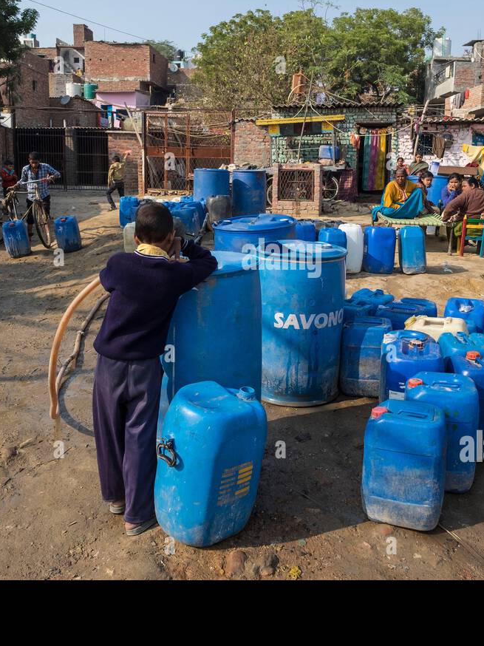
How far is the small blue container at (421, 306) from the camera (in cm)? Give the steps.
Endpoints: (399, 300), (437, 309)
Physical size ≈ 35.3 cm
Size in pixels = √((437 − 399)² + (309 − 300)²) = 39 px
Focal length ≈ 610 px
Depth = focal length × physical size ÷ size in pixels = 610 × 35.3 ÷ 39 = 552.1 cm
